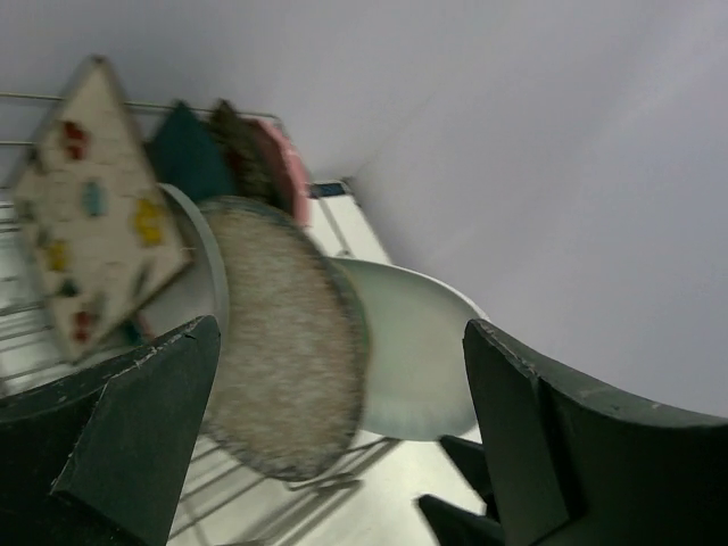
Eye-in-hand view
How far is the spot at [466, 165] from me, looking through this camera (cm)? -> 80 centimetres
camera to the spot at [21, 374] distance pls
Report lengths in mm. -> 419 millimetres
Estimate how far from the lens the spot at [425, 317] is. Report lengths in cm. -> 48 centimetres
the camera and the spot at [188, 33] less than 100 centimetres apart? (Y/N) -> Y
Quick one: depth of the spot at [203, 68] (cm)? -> 49 centimetres
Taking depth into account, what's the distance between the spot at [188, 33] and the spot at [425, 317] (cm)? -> 38 centimetres
